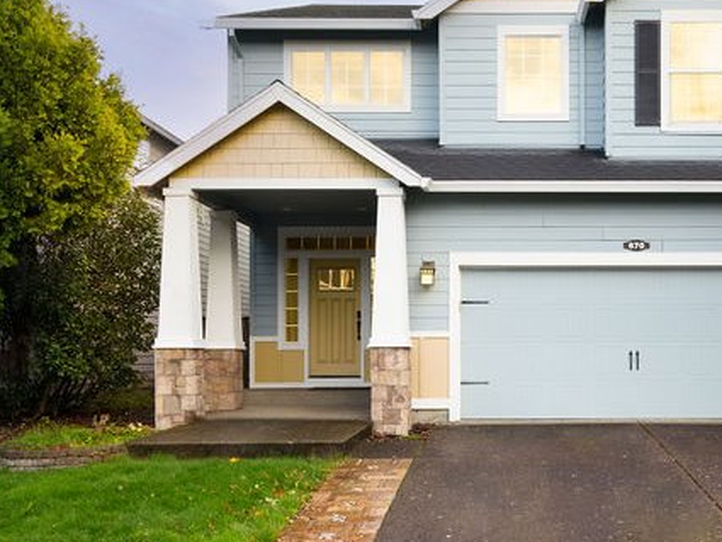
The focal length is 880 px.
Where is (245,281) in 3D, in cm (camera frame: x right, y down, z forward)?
(-199, 12, 1716)

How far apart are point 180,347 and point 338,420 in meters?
2.19

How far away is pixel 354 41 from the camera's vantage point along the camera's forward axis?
14.5 m

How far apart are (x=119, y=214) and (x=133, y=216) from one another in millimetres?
183

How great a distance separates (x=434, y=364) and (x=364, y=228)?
2.99 m

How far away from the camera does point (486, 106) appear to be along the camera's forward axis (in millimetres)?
13351

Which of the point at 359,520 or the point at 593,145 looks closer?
the point at 359,520

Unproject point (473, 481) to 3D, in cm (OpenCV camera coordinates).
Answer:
(116, 207, 897)

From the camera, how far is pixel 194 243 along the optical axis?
12.0 m

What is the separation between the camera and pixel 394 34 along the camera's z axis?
14.3 m

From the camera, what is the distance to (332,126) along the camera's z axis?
11433mm

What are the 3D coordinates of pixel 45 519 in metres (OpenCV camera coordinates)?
(-2.43, 1.94, 8.10)

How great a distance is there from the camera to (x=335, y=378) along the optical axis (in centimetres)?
1466

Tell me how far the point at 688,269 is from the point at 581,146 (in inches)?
103

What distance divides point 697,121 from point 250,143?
6.19 meters

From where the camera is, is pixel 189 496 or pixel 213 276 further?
pixel 213 276

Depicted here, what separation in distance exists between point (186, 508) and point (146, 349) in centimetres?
573

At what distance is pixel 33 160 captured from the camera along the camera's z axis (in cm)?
1132

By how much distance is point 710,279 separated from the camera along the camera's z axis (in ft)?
38.0

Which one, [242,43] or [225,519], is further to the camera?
[242,43]

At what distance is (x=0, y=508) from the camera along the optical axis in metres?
8.55
